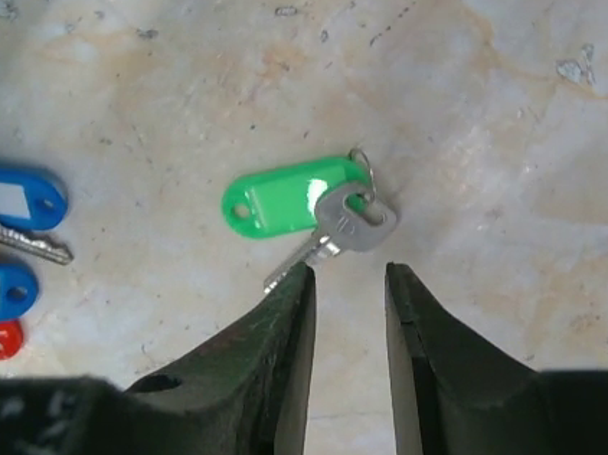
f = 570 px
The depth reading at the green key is 182 millimeters.
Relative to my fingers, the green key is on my left.
